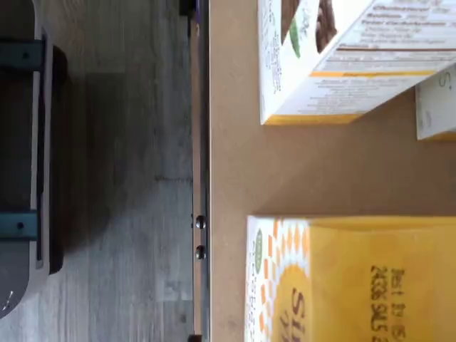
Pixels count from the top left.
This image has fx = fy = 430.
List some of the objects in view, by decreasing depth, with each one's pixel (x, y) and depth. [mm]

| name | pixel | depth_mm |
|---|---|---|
| white box | [435, 96] | 237 |
| white box | [321, 61] | 142 |
| yellow box | [382, 279] | 111 |

